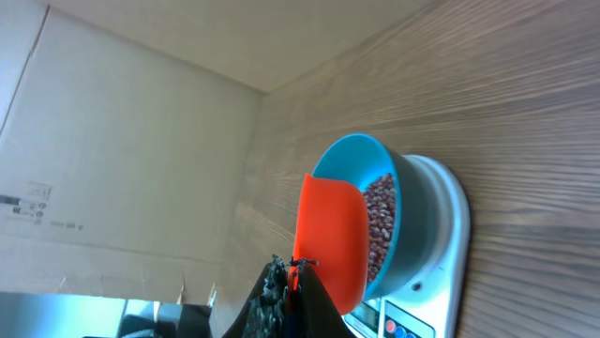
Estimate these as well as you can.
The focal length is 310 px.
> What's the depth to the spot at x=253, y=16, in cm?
55.5
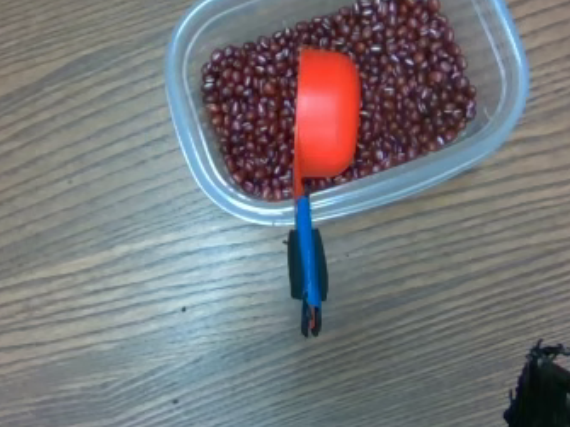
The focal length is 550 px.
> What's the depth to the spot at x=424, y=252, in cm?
31.8
